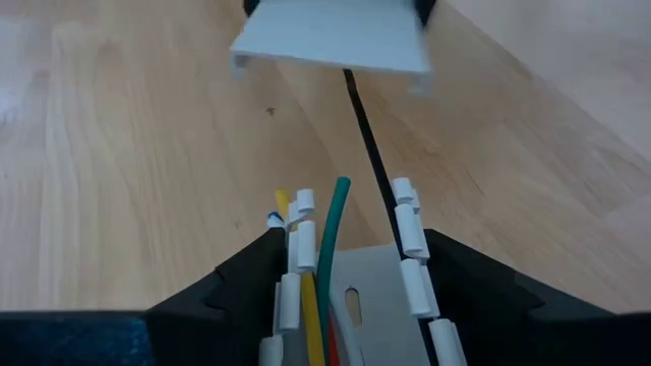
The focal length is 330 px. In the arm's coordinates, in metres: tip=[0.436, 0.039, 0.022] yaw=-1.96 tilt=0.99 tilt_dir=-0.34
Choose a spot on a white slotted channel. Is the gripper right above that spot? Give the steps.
White slotted channel: at (407, 218)
Spot straight below the gripper: (358, 263)
Error right in the image ≈ 0.014 m
Error up in the image ≈ -0.004 m
Image right, in the arm's axes = (cos(yaw), sin(yaw)) = (cos(-1.96), sin(-1.96)) = (-0.379, -0.925)
Image up, in the arm's axes = (-sin(yaw), cos(yaw)) = (0.925, -0.379)
Move = error right * image right + error up * image up = 0.014 * (-0.379, -0.925) + (-0.004) * (0.925, -0.379) = (-0.009, -0.011) m
New position = tip + move = (0.436, 0.039) + (-0.009, -0.011) = (0.427, 0.028) m
Length of the move = sqrt((-0.009)^2 + (-0.011)^2) = 0.014 m
Lined up (within 0.02 m)? 0.014 < 0.02, so yes
